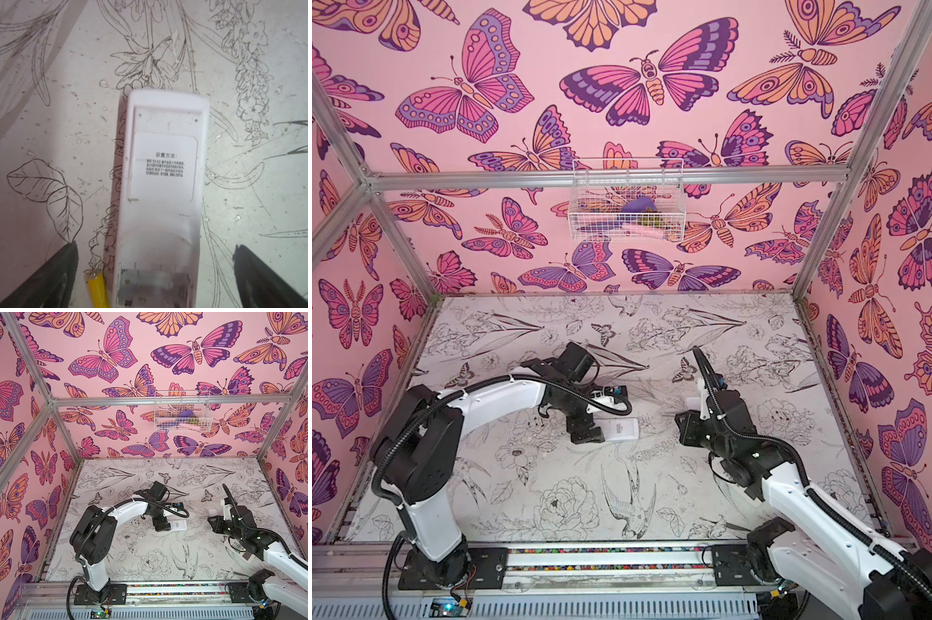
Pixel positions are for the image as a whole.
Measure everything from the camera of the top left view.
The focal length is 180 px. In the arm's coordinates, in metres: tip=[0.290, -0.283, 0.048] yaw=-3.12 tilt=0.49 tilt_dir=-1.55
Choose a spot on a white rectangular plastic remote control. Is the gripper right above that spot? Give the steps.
White rectangular plastic remote control: at (164, 191)
Spot straight below the gripper: (153, 238)
Offset right in the picture: about 0.007 m
Offset up in the picture: about 0.029 m
Picture right, in the arm's axes = (cos(yaw), sin(yaw)) = (cos(-3.12), sin(-3.12)) = (-1.000, -0.022)
Picture up, in the arm's axes = (-sin(yaw), cos(yaw)) = (0.022, -1.000)
Move = offset right * picture right + offset up * picture up = 0.007 * (-1.000, -0.022) + 0.029 * (0.022, -1.000) = (-0.006, -0.029) m
Goal = tip + move = (0.290, -0.283) + (-0.006, -0.029) = (0.284, -0.312) m
Length of the move = sqrt((-0.006)^2 + (-0.029)^2) = 0.030 m
Lined up (within 0.02 m)? 0.030 >= 0.02, so no
